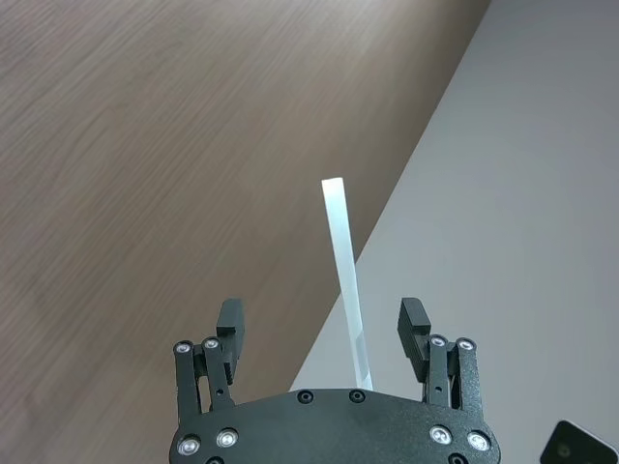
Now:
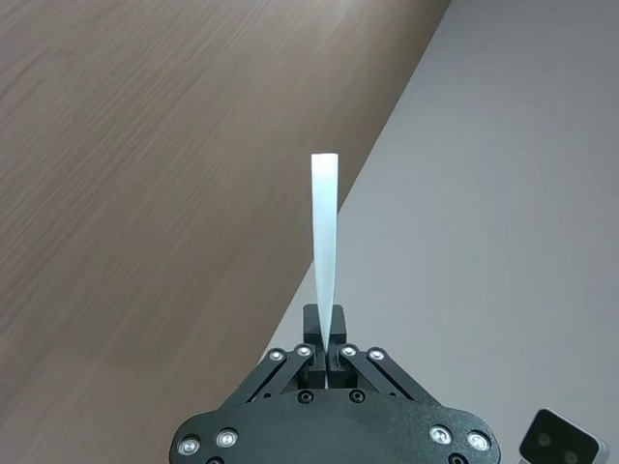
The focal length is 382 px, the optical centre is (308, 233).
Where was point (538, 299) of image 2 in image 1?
[577, 314]
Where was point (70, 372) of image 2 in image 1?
[124, 376]
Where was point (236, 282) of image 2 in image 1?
[272, 298]
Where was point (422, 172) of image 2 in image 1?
[453, 188]
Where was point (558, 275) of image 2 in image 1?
[598, 290]
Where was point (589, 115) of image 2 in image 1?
out of view
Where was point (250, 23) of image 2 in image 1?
[279, 63]
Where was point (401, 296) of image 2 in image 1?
[435, 311]
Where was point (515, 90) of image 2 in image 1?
[546, 104]
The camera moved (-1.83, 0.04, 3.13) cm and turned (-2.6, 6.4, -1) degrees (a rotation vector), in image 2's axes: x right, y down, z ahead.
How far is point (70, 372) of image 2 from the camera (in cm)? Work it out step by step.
Match in image 1: (124, 376)
Lens distortion: small
Without the rotation = (124, 376) rotated by (2.6, -6.4, 1) degrees = (69, 361)
Shift in y = 361 - 372 = -11 px
Pixels from centre = 361 - 233 = 128 px
Depth = (focal length · move down - pixels from centre · move ahead) / shift = (382 · 0.04 - 128 · 3.13) / (-11) = (15.28 - 400.64) / (-11) = -385.36 / (-11) = 35.0 cm
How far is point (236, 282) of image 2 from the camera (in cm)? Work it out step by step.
Match in image 1: (272, 298)
Lens distortion: small
Without the rotation = (272, 298) rotated by (2.6, -6.4, 1) degrees = (228, 280)
Shift in x = 228 - 236 = -8 px, too small to triangulate
Depth ≈ 58.8 cm
